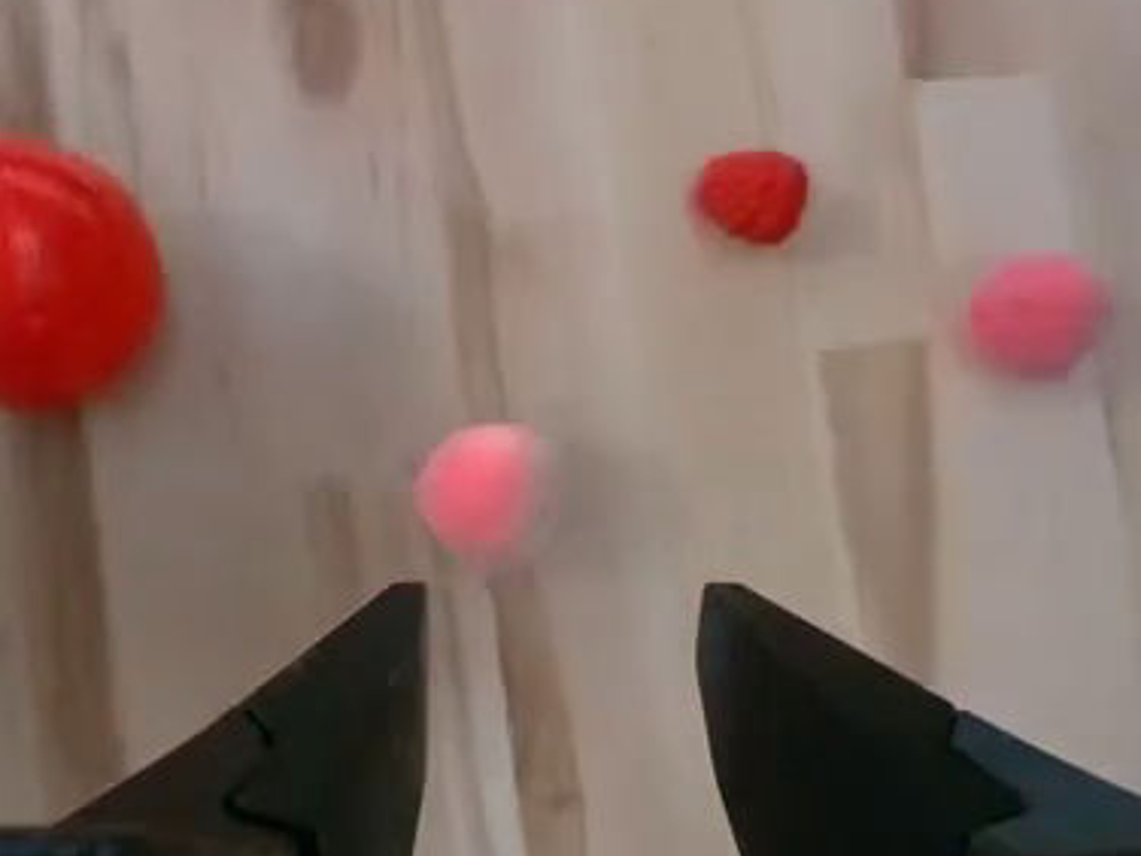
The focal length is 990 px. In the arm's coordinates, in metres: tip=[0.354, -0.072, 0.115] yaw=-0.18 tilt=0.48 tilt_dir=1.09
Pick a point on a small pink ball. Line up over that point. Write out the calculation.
Small pink ball: pixel (480, 481)
Going straight down, the gripper lands at: (455, 604)
Offset right in the picture ≈ 0.003 m
Offset up in the picture ≈ 0.027 m
Picture right, in the arm's axes = (cos(yaw), sin(yaw)) = (cos(-0.18), sin(-0.18)) = (0.984, -0.179)
Picture up, in the arm's axes = (-sin(yaw), cos(yaw)) = (0.179, 0.984)
Move = offset right · picture right + offset up · picture up = 0.003 · (0.984, -0.179) + 0.027 · (0.179, 0.984) = (0.008, 0.026) m
New position = tip + move = (0.354, -0.072) + (0.008, 0.026) = (0.362, -0.046) m
Distance to move = √(0.008² + 0.026²) = 0.027 m
Lined up before the move (within 0.02 m)? 0.027 ≥ 0.02, so no
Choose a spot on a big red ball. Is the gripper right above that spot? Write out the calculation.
Big red ball: pixel (16, 244)
Going straight down, the gripper lands at: (455, 604)
Offset right in the picture ≈ -0.091 m
Offset up in the picture ≈ 0.071 m
Picture right, in the arm's axes = (cos(yaw), sin(yaw)) = (cos(-0.18), sin(-0.18)) = (0.984, -0.179)
Picture up, in the arm's axes = (-sin(yaw), cos(yaw)) = (0.179, 0.984)
Move = offset right · picture right + offset up · picture up = -0.091 · (0.984, -0.179) + 0.071 · (0.179, 0.984) = (-0.077, 0.086) m
New position = tip + move = (0.354, -0.072) + (-0.077, 0.086) = (0.277, 0.014) m
Distance to move = √((-0.077)² + 0.086²) = 0.115 m
Lined up (within 0.02 m)? 0.115 ≥ 0.02, so no
